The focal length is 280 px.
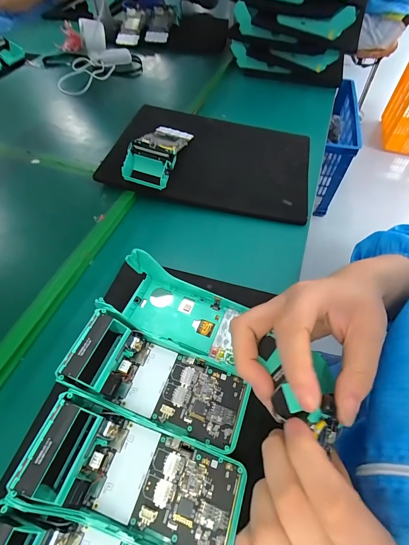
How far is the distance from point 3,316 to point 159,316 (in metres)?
1.109

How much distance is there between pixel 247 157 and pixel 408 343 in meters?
0.400

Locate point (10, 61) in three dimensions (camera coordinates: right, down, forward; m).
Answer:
(-0.501, -0.543, 0.716)

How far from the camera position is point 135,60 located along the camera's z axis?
0.743 m

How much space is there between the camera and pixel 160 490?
0.234 metres

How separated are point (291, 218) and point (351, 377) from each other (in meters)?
0.297

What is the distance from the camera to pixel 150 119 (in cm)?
51.5

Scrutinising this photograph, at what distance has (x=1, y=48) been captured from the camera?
2.407 ft

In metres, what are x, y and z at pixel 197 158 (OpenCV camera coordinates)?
(-0.012, -0.202, 0.494)

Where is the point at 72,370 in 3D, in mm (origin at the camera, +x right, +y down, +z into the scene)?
(-112, 83, 236)

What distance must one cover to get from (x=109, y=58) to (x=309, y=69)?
0.515 m

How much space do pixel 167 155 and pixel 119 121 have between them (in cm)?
58.9

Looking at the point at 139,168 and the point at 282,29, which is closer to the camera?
the point at 139,168

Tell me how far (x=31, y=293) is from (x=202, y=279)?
1.142m

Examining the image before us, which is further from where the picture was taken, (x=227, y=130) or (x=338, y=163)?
(x=338, y=163)

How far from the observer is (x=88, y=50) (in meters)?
0.711

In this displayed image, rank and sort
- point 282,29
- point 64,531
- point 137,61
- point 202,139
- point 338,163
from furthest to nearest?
1. point 338,163
2. point 137,61
3. point 282,29
4. point 202,139
5. point 64,531

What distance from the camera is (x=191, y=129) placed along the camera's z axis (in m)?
0.532

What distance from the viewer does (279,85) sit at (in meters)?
0.742

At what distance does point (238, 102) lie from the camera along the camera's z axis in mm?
810

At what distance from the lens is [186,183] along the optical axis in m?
0.451

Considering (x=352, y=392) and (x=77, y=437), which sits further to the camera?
(x=77, y=437)

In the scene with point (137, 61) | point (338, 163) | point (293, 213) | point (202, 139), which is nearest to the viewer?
point (293, 213)
